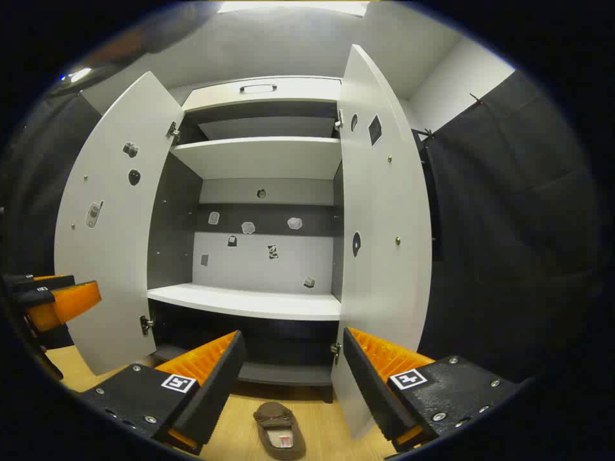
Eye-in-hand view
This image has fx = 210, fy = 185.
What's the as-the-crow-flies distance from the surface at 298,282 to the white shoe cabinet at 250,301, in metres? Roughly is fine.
Close to 0.24 m.
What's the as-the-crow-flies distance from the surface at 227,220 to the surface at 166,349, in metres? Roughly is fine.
Close to 0.53 m.
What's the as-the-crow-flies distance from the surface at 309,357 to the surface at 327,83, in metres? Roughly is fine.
Close to 0.91 m.
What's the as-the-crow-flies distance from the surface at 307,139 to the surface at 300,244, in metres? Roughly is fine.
Close to 0.39 m.
